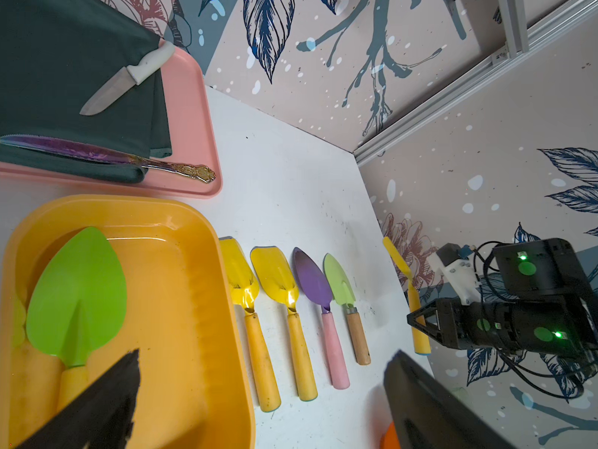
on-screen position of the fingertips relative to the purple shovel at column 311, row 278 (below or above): Below.
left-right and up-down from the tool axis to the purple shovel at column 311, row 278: Right by 74 millimeters / down by 176 millimeters.
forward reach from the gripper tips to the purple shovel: 263 millimeters.
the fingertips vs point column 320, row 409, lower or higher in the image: Higher.
